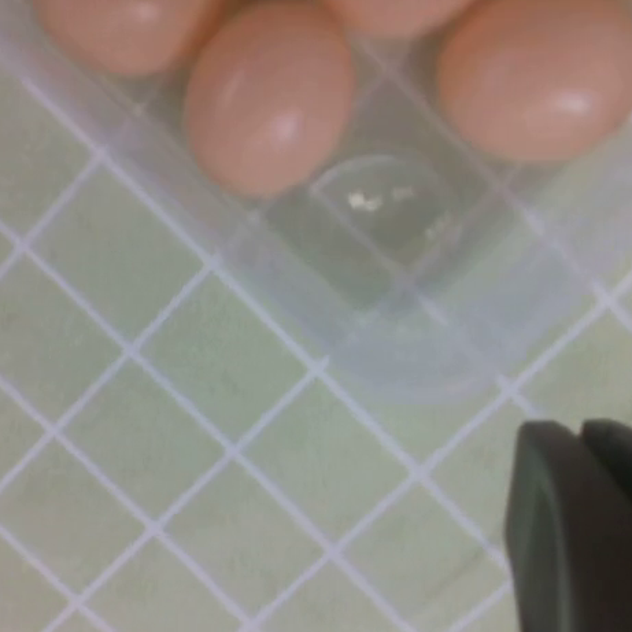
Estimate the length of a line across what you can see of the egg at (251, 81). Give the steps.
Real span ≈ 4.5 cm
Endpoints: (202, 51), (339, 136)
Span in pixels = √((339 − 202)² + (136 − 51)²) = 161 px
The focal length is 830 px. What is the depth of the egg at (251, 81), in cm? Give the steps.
Distance from the camera = focal length × real span / span in pixels = 830 × 4.5 / 161 = 23.2 cm
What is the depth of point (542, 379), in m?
0.272
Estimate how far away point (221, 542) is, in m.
0.293
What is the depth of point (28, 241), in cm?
28.0
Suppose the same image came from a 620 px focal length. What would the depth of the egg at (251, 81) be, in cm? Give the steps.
Distance from the camera = focal length × real span / span in pixels = 620 × 4.5 / 161 = 17.3 cm
